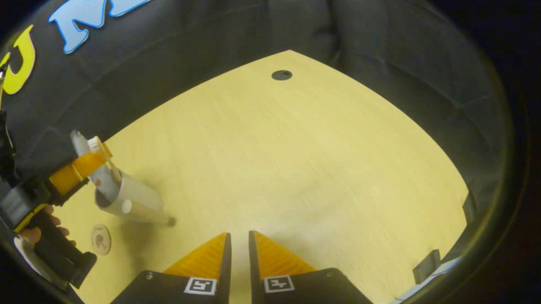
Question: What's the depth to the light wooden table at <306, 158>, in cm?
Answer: 28.8cm

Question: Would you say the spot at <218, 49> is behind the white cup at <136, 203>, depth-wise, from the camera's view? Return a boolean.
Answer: true

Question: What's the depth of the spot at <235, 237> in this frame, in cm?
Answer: 22.4cm

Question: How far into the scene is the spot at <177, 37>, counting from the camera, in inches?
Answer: 14.7in

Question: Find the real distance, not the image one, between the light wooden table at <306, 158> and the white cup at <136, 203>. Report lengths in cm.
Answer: 26.7cm

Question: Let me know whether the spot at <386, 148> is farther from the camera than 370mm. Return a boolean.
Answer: false

